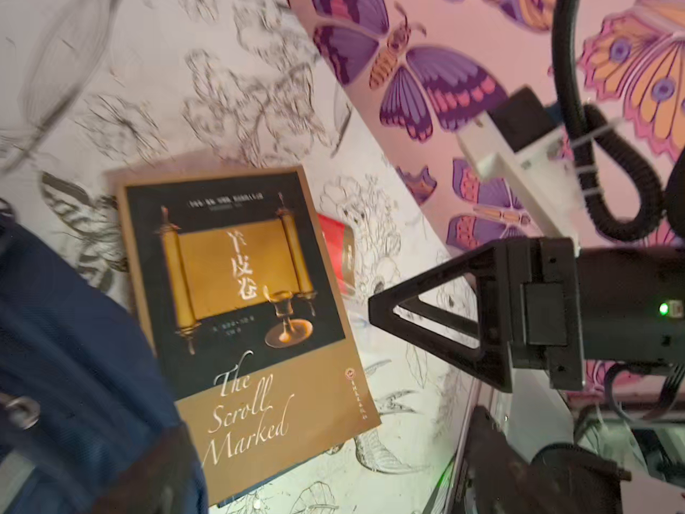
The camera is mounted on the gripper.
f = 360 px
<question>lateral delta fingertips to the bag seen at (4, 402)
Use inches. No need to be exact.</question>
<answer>5 inches to the left to line up with the bag seen at (4, 402).</answer>
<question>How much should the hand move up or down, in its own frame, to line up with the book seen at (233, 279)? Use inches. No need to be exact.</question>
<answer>The TCP, moving up or down in the end effector's frame to center on the book seen at (233, 279), needs to go 2 inches down.</answer>
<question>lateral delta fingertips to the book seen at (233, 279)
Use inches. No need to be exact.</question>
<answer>3 inches to the left to line up with the book seen at (233, 279).</answer>
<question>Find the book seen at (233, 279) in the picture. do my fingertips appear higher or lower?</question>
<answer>In the picture, the fingertips appear lower than the book seen at (233, 279).</answer>
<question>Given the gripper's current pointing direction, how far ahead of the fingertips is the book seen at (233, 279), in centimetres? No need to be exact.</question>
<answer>About 17 centimetres, forward only.</answer>
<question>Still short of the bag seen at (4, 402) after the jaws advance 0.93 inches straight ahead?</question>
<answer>Yes.</answer>
